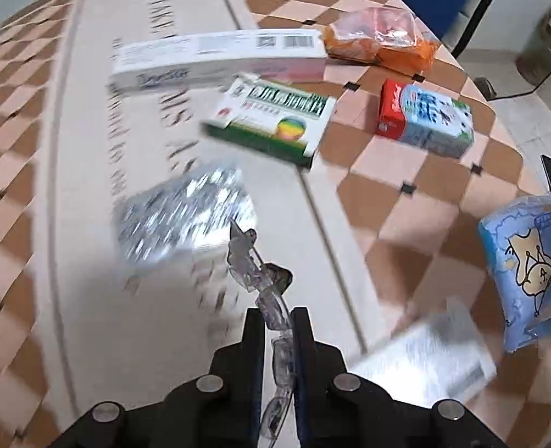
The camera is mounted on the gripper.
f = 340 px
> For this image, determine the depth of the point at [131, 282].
Around 251 mm
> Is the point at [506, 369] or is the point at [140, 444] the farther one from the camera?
The point at [506, 369]
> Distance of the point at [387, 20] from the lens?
Around 317 mm
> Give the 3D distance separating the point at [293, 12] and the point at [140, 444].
Around 467 mm
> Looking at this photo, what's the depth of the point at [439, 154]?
Around 298 mm
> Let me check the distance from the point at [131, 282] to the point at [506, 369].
Around 326 mm
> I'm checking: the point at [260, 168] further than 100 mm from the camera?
Yes
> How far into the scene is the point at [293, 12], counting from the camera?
Around 385 mm
